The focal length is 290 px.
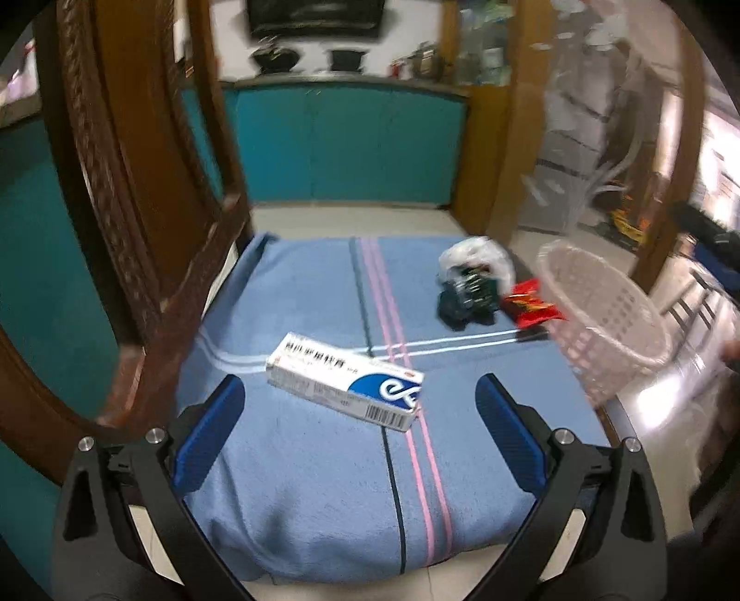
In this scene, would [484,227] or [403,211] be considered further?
[403,211]

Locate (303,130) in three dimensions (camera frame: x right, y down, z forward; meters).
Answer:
(-0.300, -0.904, 1.320)

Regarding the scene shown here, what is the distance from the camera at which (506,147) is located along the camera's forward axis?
1.043 m

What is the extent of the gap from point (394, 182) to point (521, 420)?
1.678 meters

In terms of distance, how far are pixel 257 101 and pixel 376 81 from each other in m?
0.636

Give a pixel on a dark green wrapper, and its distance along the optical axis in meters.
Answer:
[467,303], 0.296 meters

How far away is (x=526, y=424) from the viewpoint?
7.1cm

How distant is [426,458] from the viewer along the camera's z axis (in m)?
0.199

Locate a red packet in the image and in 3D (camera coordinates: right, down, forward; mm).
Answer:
(532, 308), at (203, 12, 288)

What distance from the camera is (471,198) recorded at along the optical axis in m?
1.429

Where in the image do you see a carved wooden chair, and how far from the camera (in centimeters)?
[134, 199], 14.6 centimeters

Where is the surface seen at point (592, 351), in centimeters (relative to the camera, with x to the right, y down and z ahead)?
(28.6, 6.5, 25.7)

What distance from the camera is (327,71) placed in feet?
4.198

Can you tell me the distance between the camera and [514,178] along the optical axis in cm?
102.9

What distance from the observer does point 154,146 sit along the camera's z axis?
0.165 metres

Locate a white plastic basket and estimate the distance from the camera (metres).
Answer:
(601, 315), 0.406 metres

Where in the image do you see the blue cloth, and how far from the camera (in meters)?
(315, 463), 0.194 meters

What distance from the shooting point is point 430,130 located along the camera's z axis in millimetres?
1375

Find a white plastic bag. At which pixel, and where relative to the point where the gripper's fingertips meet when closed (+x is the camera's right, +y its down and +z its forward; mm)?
(477, 257), offset (150, -87, 206)

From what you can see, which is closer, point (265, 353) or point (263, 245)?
point (265, 353)

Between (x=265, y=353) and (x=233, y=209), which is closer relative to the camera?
(x=265, y=353)

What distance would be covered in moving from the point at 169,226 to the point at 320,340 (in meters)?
0.188

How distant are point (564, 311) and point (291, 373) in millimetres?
315
